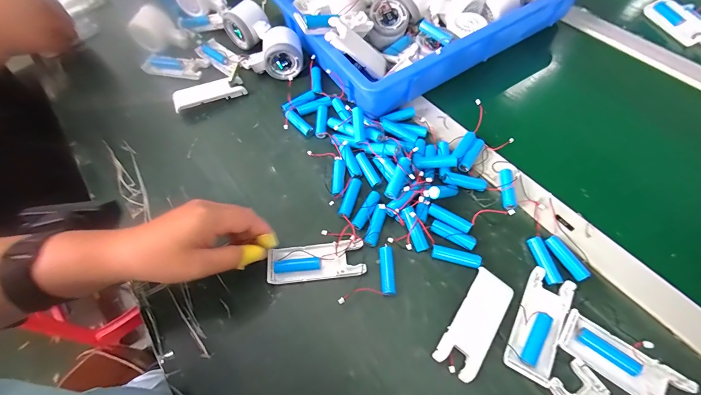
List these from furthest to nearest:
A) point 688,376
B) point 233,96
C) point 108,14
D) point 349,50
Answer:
point 108,14
point 233,96
point 349,50
point 688,376

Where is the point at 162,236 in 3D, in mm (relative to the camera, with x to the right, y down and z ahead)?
(-155, 32, 263)

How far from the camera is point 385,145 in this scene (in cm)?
39.3

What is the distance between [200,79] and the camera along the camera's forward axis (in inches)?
19.66

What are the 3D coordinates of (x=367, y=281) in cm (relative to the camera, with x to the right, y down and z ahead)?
(1.8, 9.1, 34.4)

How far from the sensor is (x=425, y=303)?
33.1 centimetres

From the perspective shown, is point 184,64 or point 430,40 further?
point 184,64

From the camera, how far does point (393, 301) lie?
33.5 centimetres

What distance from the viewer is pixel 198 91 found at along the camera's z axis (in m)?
0.466

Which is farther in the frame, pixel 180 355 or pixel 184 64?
pixel 184 64

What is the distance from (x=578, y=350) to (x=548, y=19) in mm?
473

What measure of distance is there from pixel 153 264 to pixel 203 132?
0.252m

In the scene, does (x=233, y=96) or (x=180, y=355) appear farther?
(x=233, y=96)

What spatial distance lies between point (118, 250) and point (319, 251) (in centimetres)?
18.5

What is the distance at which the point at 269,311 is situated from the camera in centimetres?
33.6

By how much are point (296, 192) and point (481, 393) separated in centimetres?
28.4

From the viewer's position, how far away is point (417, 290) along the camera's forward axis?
1.110 feet

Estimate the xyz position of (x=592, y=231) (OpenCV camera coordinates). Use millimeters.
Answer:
(270, 38, 355)

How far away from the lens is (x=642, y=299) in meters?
0.323

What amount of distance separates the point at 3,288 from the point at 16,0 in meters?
0.399

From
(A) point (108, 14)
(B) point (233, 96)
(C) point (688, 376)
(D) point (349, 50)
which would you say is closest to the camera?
(C) point (688, 376)

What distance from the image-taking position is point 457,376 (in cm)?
29.4

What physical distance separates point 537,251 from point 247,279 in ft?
1.039
